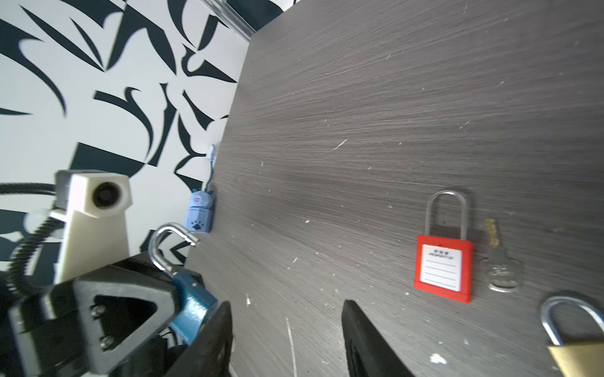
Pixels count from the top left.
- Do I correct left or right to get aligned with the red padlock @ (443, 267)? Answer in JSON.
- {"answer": "right"}
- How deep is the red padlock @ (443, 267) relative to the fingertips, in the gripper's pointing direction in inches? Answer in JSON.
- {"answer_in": 2.7}
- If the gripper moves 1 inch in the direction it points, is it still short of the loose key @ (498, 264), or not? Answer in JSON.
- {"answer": true}
